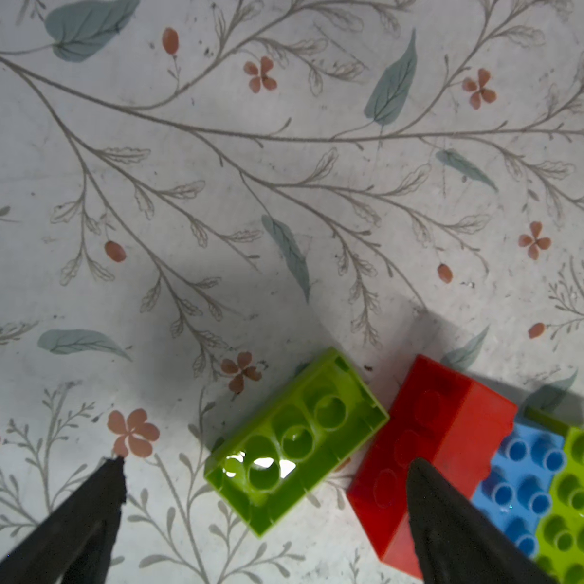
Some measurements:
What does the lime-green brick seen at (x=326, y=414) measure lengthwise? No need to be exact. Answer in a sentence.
Judging from the image, the lime-green brick seen at (x=326, y=414) is about 6 centimetres long.
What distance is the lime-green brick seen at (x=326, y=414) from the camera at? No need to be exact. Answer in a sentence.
From the viewpoint of this photo, the lime-green brick seen at (x=326, y=414) is 12 centimetres away.
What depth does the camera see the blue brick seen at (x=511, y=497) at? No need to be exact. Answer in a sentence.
From the viewpoint of this photo, the blue brick seen at (x=511, y=497) is 12 centimetres away.
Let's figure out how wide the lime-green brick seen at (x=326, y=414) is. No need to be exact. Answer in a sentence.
The lime-green brick seen at (x=326, y=414) is approximately 3 centimetres in width.
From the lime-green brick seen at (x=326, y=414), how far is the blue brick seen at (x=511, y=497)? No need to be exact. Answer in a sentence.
Between the lime-green brick seen at (x=326, y=414) and the blue brick seen at (x=511, y=497), the distance is 7 centimetres.
